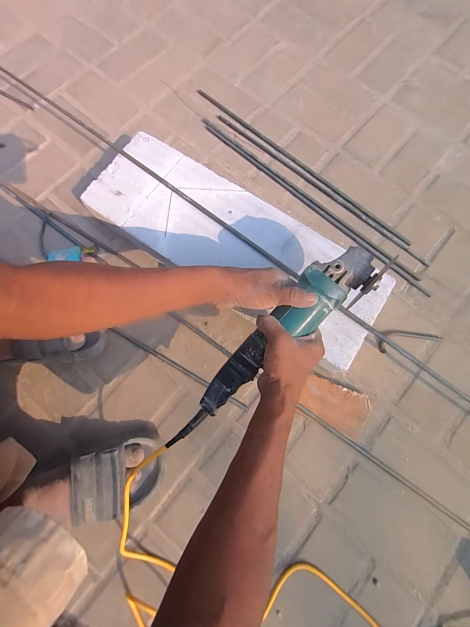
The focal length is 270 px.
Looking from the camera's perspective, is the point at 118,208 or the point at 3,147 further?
the point at 3,147

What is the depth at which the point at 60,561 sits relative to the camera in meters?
0.159

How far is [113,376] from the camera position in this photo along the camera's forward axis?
20.63 inches

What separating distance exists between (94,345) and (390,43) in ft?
3.376

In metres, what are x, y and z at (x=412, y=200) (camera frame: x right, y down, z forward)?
(0.396, -0.252, 0.599)

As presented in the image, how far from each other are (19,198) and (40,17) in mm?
582

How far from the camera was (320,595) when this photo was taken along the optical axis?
440 mm

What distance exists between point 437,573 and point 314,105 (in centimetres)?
97.8

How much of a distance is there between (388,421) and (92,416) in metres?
0.548

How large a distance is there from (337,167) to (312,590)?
814 millimetres

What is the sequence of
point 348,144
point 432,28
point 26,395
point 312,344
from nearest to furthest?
1. point 312,344
2. point 26,395
3. point 348,144
4. point 432,28

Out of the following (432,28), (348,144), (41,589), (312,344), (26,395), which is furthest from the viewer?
(432,28)

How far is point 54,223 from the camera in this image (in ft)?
1.943

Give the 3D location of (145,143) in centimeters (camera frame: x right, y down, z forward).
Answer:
(-18.4, -35.3, 56.1)

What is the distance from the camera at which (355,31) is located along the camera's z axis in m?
0.705

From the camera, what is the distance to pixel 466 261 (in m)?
0.567

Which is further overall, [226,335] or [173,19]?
[173,19]

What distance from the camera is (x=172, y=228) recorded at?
521 millimetres

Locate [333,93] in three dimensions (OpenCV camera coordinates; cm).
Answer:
(24.7, -55.3, 67.4)

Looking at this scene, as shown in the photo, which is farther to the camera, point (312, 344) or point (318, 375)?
point (318, 375)

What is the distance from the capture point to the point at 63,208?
613mm

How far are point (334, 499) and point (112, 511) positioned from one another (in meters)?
0.372

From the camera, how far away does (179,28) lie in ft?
2.359
